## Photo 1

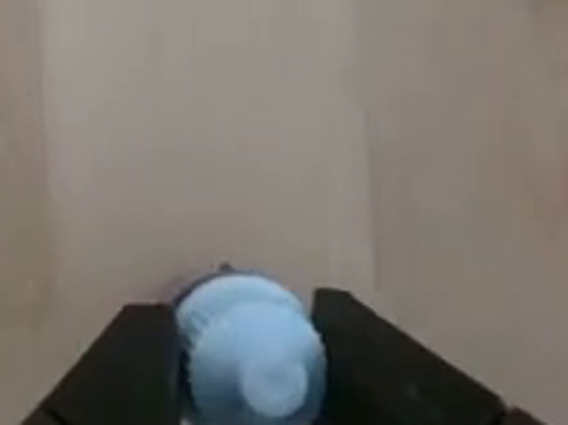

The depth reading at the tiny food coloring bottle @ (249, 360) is 9.0 cm.
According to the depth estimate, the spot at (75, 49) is 12.7 cm from the camera.
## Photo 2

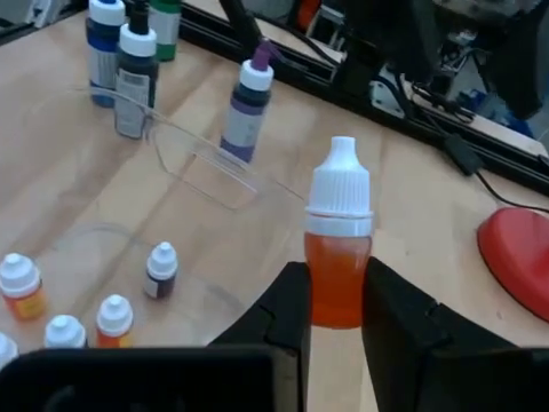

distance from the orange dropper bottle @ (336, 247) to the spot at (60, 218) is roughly 24.5 cm
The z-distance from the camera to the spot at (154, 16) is 42.2 cm.
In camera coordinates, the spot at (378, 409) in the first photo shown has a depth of 7.7 cm.
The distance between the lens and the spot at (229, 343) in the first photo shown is 9.1 cm.
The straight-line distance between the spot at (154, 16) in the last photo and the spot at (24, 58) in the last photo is 13.9 cm.
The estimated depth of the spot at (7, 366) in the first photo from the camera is 12.2 cm.
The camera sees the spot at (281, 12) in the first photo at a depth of 13.4 cm.
